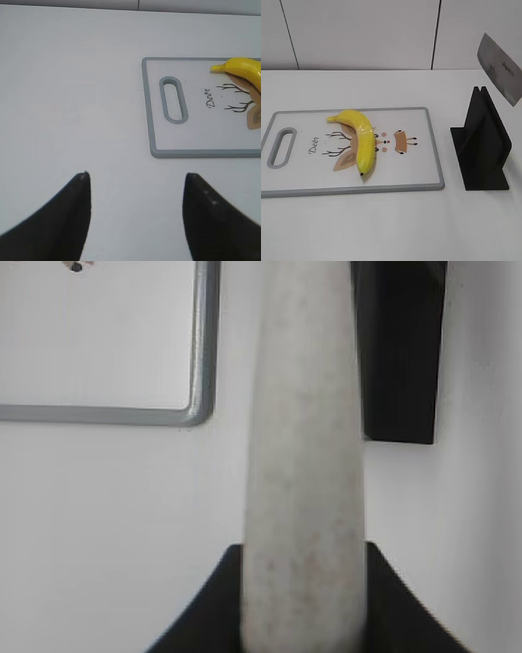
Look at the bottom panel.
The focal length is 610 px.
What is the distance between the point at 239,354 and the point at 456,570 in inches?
6.09

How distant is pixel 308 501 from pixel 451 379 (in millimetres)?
226

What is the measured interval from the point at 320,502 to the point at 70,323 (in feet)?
0.924

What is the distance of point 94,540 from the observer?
335mm

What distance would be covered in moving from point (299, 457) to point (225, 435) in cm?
23.2

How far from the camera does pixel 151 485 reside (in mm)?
328

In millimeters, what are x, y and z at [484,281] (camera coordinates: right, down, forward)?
(108, -85, 290)

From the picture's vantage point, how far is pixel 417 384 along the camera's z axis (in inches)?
11.52

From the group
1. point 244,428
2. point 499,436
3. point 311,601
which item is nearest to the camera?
point 311,601

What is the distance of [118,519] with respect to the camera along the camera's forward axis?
0.332 m

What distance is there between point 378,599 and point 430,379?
21.7 centimetres

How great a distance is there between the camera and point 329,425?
0.295 ft

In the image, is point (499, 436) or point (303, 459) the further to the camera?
point (499, 436)

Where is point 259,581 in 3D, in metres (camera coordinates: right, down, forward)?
(0.000, 0.018, 0.090)

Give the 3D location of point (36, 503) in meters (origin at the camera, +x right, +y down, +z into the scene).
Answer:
(-0.121, 0.025, 0.343)

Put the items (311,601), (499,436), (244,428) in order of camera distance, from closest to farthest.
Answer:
(311,601)
(499,436)
(244,428)

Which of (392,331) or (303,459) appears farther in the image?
(392,331)

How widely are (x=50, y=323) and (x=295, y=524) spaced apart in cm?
28.8

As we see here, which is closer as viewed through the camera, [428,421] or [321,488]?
[321,488]

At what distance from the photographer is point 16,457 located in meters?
0.347

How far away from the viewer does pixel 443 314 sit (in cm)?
29.4

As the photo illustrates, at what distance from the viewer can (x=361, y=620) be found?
9.2cm

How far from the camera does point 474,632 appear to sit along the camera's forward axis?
0.287 metres
